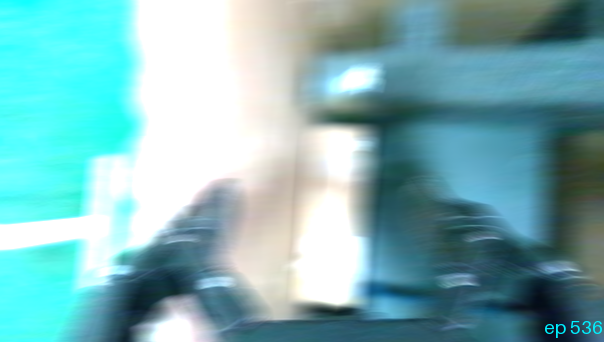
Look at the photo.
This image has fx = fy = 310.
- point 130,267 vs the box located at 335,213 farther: box located at 335,213
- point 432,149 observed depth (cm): 31
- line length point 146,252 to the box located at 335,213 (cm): 21
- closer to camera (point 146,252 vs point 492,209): point 146,252
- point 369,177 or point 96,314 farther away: point 369,177
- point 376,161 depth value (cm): 32
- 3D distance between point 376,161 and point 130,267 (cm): 27
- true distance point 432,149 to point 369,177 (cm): 7
